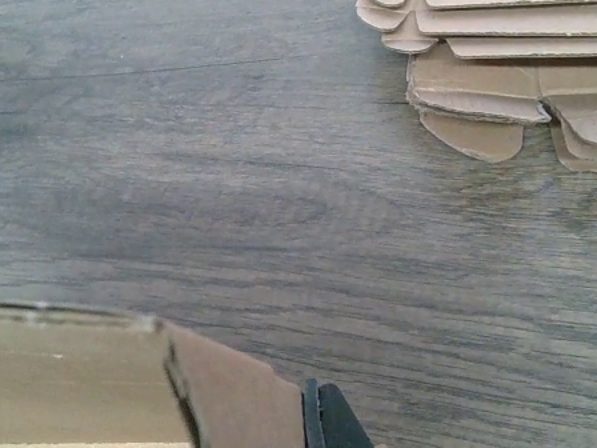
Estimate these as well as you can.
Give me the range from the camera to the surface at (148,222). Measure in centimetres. Maybe 27.1 centimetres.
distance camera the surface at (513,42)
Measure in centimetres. Somewhere near 22.7 centimetres.
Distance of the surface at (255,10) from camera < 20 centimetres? no
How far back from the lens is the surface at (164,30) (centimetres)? 36.1 centimetres, roughly.
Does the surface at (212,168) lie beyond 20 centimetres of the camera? yes
